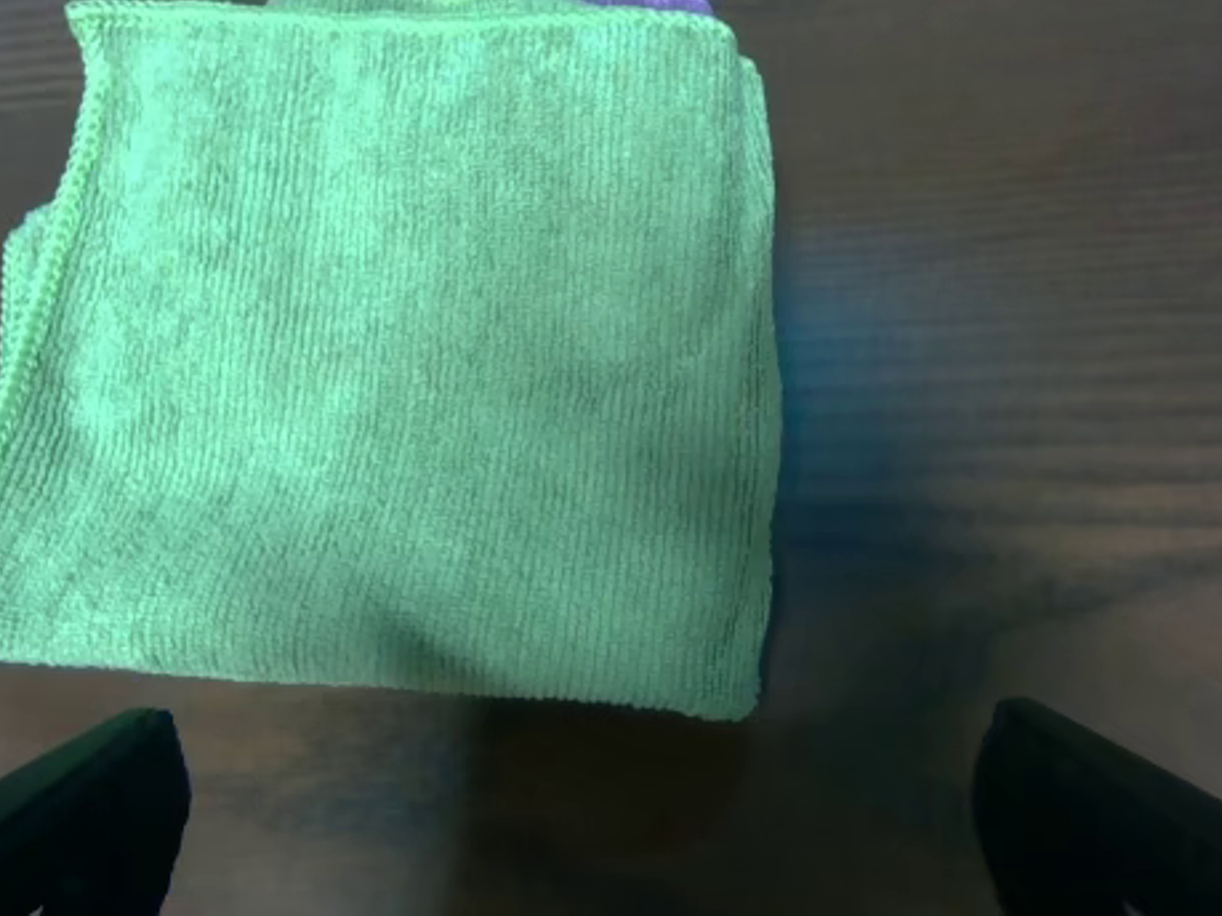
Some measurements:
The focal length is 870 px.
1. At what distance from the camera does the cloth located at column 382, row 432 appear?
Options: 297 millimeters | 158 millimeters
158 millimeters
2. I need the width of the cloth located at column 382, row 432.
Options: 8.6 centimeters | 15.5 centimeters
15.5 centimeters
